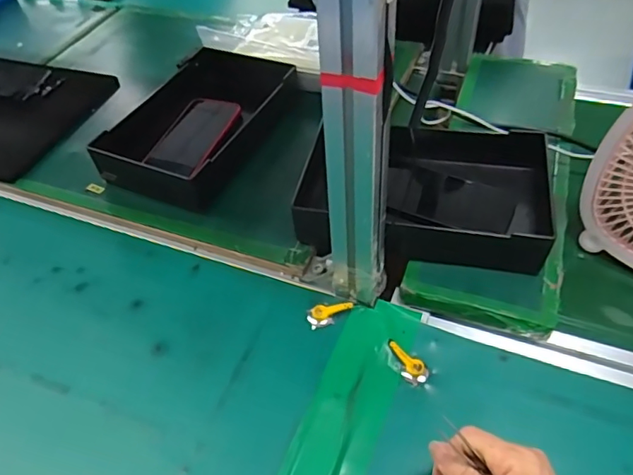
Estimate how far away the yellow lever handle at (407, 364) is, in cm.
48.9
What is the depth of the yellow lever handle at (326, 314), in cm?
52.2
